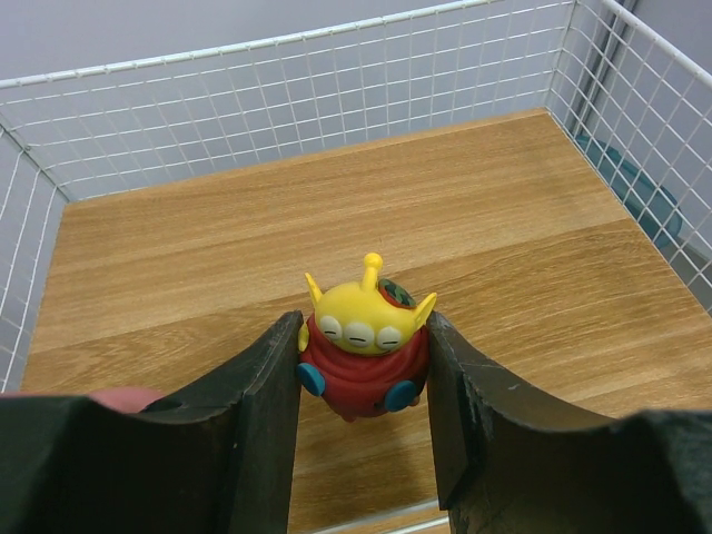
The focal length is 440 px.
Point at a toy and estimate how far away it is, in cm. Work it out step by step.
Position in the image: (364, 358)
Edges: (356, 417), (374, 253)
Size in the image = √((374 − 356)² + (417 − 253)²) = 165 px
Actual size ≈ 4.9 cm
Distance = focal length × actual size ÷ size in the image = 440 × 4.9 ÷ 165 = 13.1 cm
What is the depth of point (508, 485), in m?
0.061
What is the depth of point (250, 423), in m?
0.078
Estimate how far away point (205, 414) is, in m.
0.067
